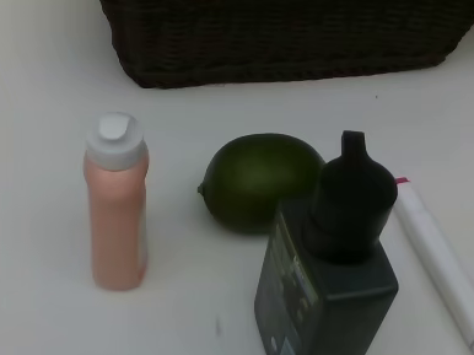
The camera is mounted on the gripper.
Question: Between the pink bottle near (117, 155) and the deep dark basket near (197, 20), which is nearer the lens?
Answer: the pink bottle

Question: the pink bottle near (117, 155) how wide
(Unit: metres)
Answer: I'd estimate 0.027 metres.

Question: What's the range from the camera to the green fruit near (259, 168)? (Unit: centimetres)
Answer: That's 43.1 centimetres.

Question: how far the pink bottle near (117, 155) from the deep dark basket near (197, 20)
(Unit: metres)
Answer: Best guess: 0.174 metres.

